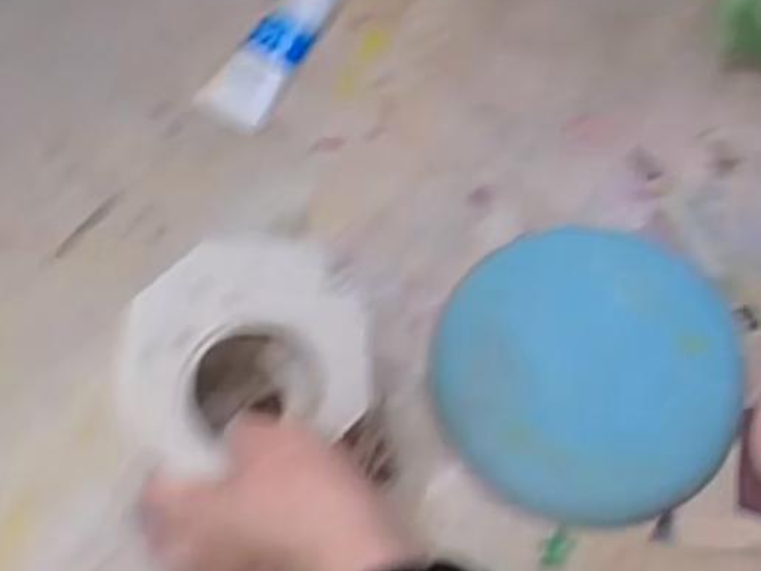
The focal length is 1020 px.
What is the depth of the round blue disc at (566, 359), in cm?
60.7
